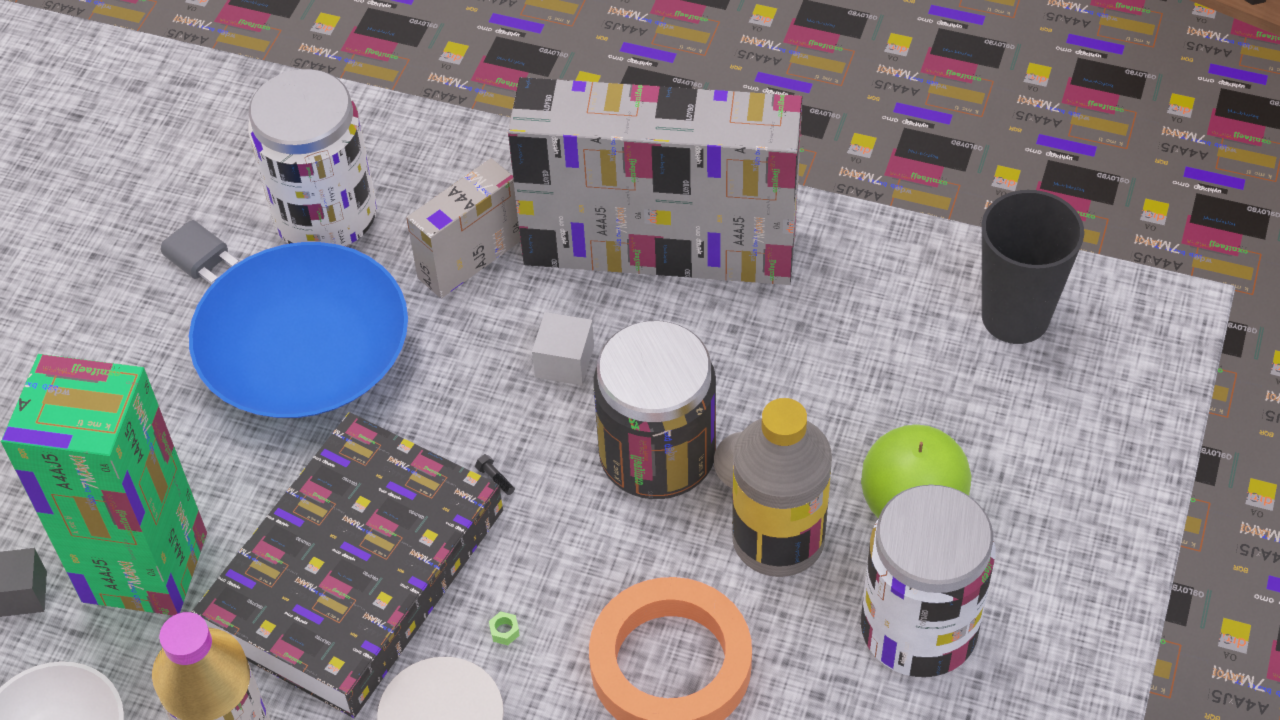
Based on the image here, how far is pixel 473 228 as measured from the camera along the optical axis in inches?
62.92

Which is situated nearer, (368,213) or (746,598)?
(746,598)

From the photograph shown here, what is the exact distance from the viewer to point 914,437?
145.2 cm

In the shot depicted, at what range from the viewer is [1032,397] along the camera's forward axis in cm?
155.5

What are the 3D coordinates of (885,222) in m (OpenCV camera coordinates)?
(0.198, -0.111, 1.659)

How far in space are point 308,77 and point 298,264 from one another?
0.146m

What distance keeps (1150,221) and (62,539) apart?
4.916ft

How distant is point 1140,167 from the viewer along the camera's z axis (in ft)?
8.279

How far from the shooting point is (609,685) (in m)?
1.397

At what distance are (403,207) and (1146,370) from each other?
60.4cm

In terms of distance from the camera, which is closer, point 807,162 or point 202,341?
point 202,341

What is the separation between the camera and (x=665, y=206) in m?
1.564

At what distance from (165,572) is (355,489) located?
14.6 centimetres

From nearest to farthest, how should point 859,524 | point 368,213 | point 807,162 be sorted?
point 859,524
point 368,213
point 807,162

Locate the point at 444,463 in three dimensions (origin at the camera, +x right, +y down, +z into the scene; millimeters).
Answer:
(-142, 75, 1493)

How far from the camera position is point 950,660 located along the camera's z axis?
4.597 feet

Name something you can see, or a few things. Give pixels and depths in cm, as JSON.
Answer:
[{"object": "box", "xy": [106, 483], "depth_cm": 132.6}, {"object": "jar", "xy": [655, 409], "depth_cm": 142.0}]

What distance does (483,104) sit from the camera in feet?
8.585
